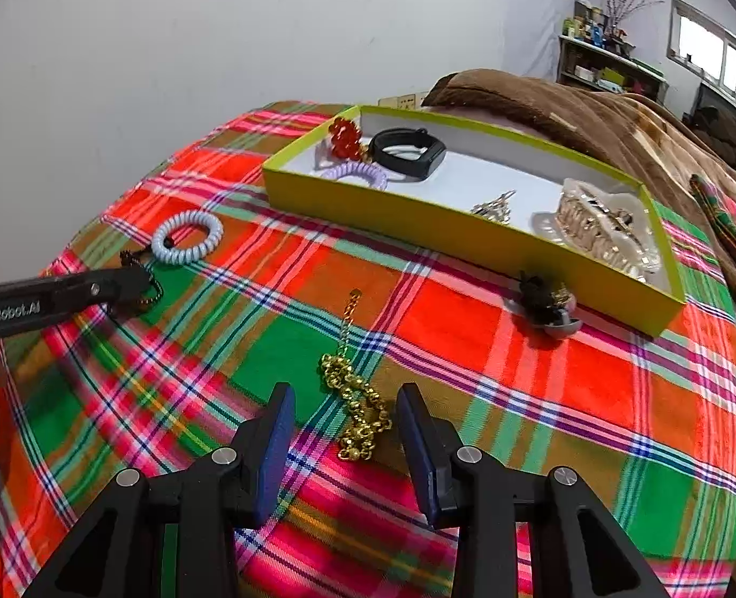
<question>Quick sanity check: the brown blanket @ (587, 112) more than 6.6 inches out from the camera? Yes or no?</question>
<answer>Yes</answer>
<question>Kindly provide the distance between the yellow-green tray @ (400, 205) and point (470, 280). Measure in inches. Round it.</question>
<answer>2 inches</answer>
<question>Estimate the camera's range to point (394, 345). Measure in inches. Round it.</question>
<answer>6 inches</answer>
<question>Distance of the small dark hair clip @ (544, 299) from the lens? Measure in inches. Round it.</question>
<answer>6 inches</answer>
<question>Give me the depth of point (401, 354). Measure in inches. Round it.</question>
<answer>6 inches</answer>
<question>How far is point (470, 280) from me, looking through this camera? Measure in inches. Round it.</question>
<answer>7 inches</answer>
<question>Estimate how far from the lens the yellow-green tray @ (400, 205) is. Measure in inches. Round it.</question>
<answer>7 inches</answer>
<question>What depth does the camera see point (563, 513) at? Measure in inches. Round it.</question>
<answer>2 inches</answer>
